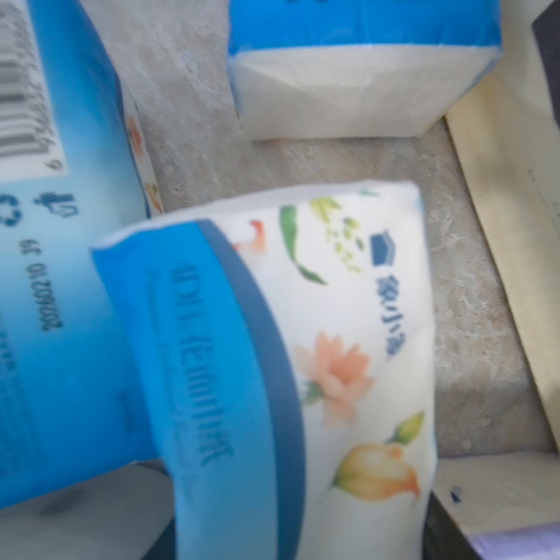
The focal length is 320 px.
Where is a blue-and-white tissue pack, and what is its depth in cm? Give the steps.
Position in the image: (343, 66)
Edges: (228, 67), (491, 67)
Size in pixels = 491 − 228 = 263 px
Actual size ≈ 8.9 cm
Depth = focal length × actual size / size in pixels = 320 × 8.9 / 263 = 10.8 cm
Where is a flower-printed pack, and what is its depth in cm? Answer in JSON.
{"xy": [271, 296], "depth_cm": 4.9}
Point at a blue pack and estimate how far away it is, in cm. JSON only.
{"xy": [10, 168], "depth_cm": 7.9}
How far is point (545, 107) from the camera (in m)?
0.110
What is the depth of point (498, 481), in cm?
14.6
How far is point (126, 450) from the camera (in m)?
0.086
